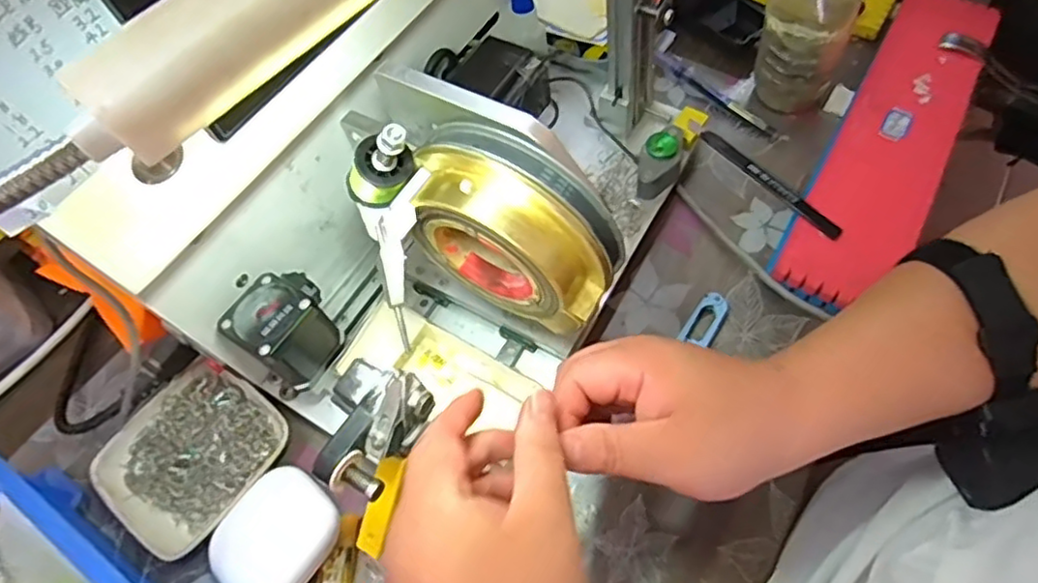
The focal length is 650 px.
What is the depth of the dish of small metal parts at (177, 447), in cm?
41.4
